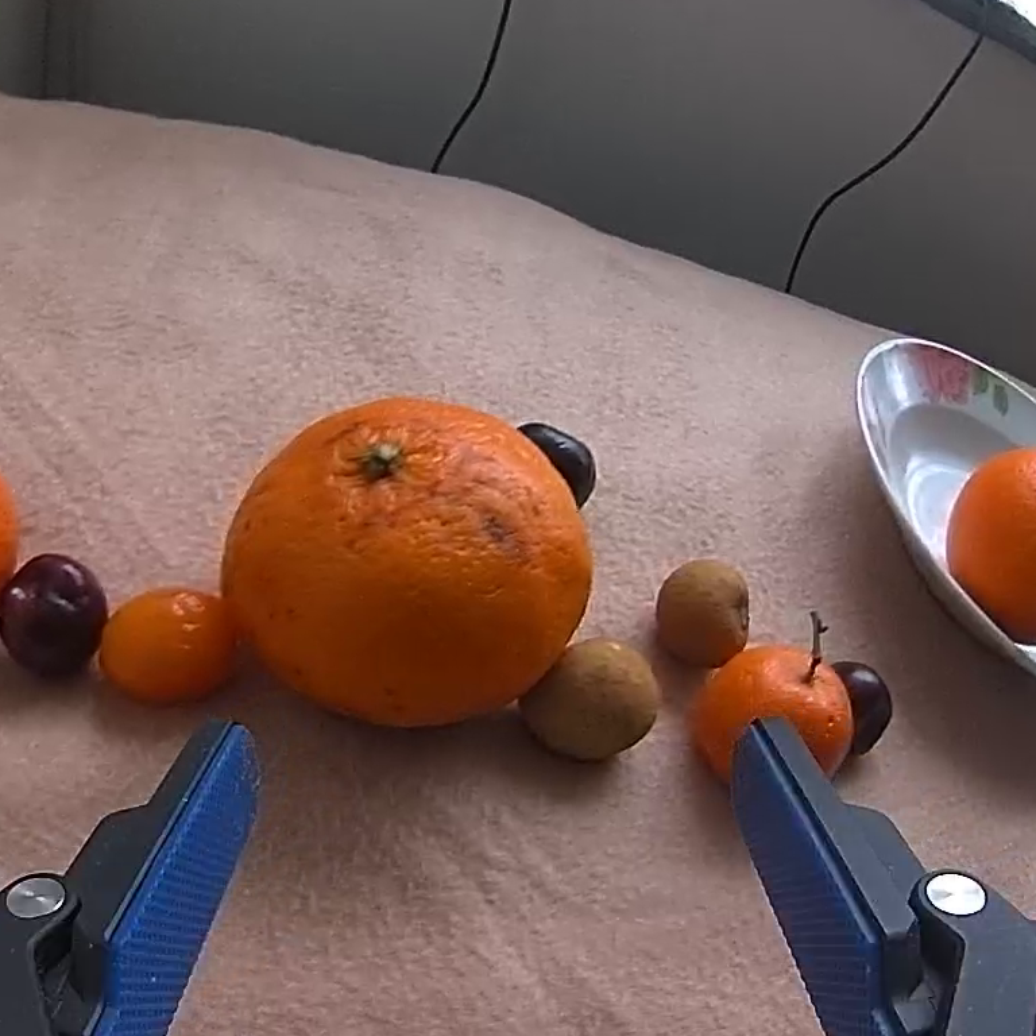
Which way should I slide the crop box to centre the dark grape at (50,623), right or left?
left
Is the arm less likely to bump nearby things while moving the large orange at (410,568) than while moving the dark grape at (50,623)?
no
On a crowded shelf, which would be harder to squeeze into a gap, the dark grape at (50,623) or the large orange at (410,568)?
the large orange
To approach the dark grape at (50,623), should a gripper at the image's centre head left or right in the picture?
left
